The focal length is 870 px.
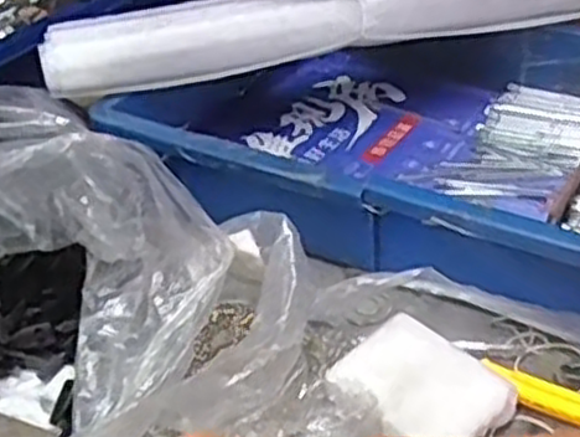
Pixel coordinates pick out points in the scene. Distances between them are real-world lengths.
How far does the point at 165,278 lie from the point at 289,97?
0.303 metres

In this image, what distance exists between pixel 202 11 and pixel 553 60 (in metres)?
0.275

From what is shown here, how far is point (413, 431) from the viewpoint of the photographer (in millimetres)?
422

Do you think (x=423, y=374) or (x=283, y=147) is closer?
(x=423, y=374)

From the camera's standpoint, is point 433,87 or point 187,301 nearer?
point 187,301

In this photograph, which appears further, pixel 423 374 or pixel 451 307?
pixel 451 307

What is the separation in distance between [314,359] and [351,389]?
0.160 feet

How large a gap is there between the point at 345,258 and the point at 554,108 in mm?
237

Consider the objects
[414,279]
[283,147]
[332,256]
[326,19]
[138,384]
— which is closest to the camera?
[138,384]

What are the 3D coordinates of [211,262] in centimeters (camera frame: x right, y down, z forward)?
(-4.0, 2.2, 45.8)

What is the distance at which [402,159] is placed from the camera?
648 mm

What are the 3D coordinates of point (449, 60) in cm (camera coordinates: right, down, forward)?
(13.3, -13.2, 71.7)

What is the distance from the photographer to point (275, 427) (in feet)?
1.421

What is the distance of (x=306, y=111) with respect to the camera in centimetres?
71.1

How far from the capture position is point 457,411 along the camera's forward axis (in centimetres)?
42.9

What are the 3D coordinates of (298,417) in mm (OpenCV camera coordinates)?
(5, 98, 441)

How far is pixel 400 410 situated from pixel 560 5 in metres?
0.360

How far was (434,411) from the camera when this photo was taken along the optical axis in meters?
0.428

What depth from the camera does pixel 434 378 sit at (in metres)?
0.441

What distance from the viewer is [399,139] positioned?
26.42 inches

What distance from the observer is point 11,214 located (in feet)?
1.592

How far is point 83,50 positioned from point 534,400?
35.5 cm

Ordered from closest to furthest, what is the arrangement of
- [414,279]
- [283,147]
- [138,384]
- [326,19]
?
[138,384] → [414,279] → [326,19] → [283,147]
